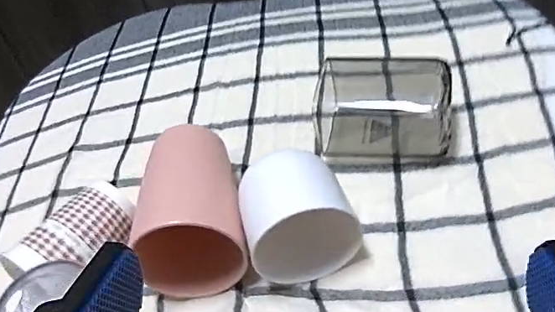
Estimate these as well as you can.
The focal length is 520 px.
the white cup located at (300, 223) how wide
(Unit: mm)
61 mm

How far apart are the pink cup located at (189, 241) and the white cup located at (300, 223) in real space, point to point (mm)?
88 mm

Checking: how far is the white cup located at (300, 223) from my camera right now (mm)?
281 mm

Estimate the distance from the camera to the pink cup located at (189, 241). (Unit: mm)
319 mm

